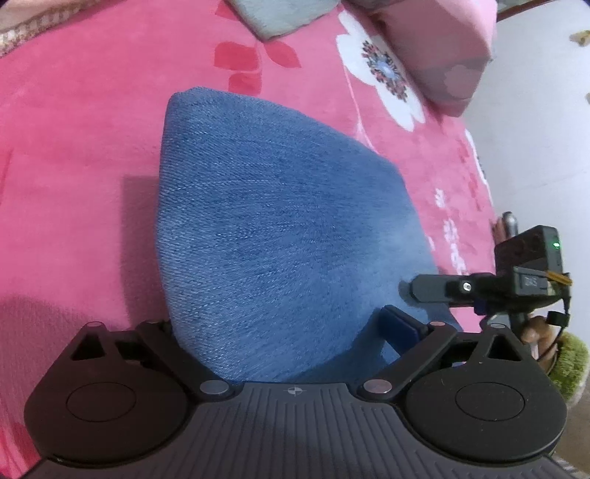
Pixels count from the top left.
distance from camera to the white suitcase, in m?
This image doesn't seem to have a white suitcase in it.

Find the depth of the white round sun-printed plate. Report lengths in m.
I can't spot any white round sun-printed plate.

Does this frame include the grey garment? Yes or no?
yes

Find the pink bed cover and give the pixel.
74,147

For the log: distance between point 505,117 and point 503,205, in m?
0.584 m or so.

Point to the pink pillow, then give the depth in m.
435,48, 0.366 m

